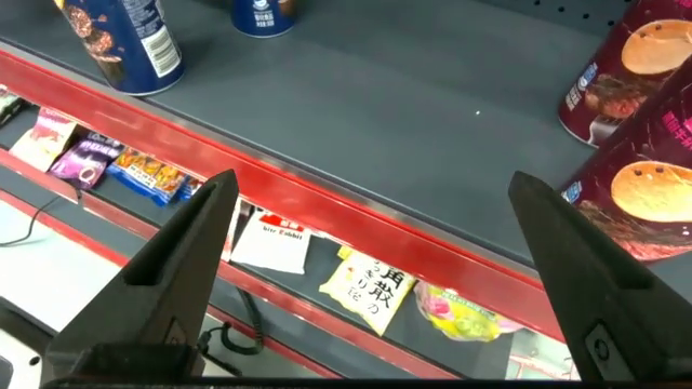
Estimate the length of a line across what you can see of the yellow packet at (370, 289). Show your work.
Real size ≈ 12.1 cm
Endpoints: (337, 269), (398, 307)
Apparent size = √((398 - 337)² + (307 - 269)²) = 72 px
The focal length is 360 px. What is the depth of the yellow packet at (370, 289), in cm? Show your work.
Distance = focal length · real size / apparent size = 360 · 12.1 / 72 = 60.5 cm
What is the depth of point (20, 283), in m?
1.094
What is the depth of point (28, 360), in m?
0.372
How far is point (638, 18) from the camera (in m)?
0.228
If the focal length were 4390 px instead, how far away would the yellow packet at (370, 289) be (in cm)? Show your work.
Distance = focal length · real size / apparent size = 4390 · 12.1 / 72 = 737.8 cm
